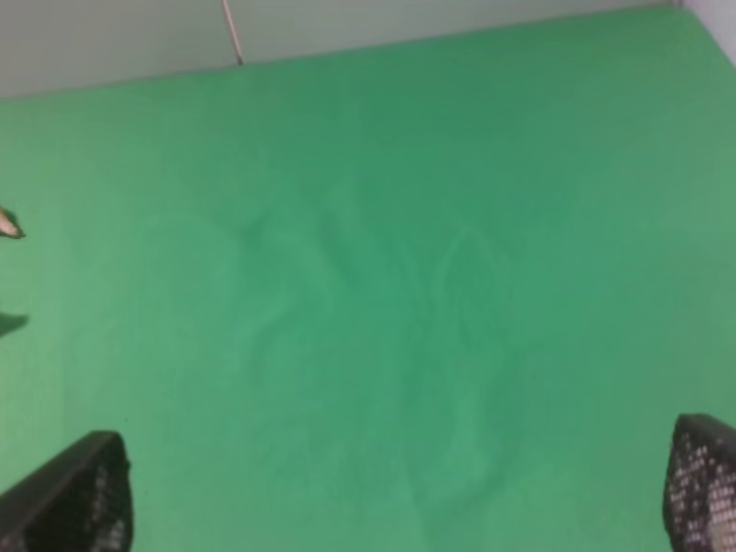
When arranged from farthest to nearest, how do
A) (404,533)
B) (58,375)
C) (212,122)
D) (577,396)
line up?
(212,122) → (58,375) → (577,396) → (404,533)

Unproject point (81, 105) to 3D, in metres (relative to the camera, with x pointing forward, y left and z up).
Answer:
(0.636, 0.258, 0.160)

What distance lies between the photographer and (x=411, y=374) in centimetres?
41.1

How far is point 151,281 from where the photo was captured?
0.482 m

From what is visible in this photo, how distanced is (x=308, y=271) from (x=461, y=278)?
0.340 feet

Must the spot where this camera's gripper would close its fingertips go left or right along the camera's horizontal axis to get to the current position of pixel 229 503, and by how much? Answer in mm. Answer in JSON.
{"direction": "left", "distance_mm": 76}

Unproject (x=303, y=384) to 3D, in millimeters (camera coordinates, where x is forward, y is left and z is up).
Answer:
(413, 37, -61)

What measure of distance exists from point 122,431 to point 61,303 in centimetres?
12.1

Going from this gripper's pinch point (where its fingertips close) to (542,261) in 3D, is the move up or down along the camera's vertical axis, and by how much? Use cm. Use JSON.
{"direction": "up", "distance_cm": 4.4}

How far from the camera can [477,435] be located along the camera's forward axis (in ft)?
1.248

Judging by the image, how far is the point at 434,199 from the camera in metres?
0.509

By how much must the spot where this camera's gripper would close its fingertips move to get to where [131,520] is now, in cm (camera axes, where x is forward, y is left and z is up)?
(0.1, 4.5, -1.0)

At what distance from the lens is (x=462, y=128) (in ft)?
1.845

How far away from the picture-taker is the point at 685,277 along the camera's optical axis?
0.438 meters

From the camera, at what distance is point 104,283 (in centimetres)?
48.5

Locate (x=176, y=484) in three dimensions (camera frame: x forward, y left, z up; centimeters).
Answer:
(37.9, 10.2, -11.0)

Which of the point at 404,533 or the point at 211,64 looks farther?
the point at 211,64

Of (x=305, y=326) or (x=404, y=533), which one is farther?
(x=305, y=326)

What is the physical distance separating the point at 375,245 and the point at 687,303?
0.201 m

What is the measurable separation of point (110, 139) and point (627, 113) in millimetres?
427

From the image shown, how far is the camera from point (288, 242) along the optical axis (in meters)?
0.494

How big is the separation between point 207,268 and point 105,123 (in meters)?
0.217

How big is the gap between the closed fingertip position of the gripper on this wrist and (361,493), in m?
0.259

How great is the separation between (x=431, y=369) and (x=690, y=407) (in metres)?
0.141

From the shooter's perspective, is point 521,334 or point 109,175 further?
point 109,175

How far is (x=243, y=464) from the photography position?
0.383 meters

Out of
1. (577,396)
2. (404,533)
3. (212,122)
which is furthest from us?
(212,122)
